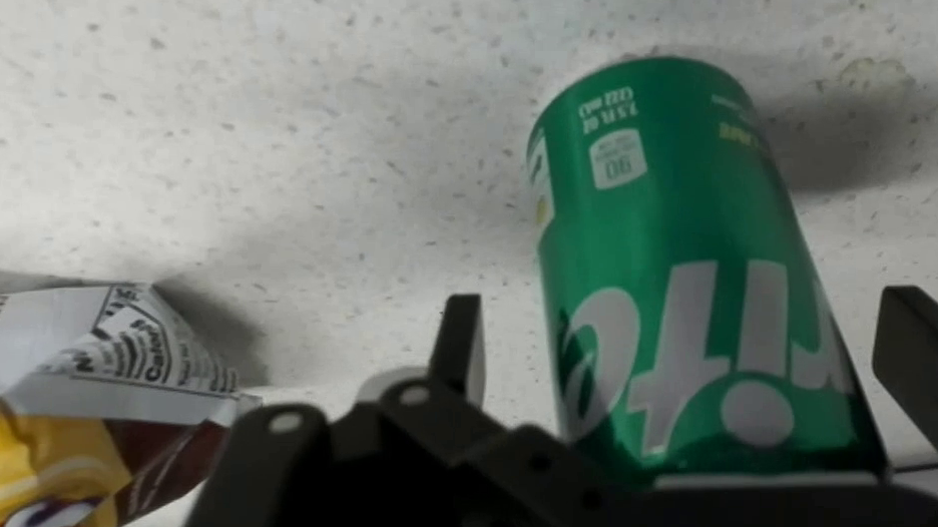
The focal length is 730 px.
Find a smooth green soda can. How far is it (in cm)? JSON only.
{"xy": [707, 387], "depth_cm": 11.8}
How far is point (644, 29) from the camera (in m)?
0.16
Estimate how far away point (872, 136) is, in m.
0.20
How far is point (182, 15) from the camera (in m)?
0.14
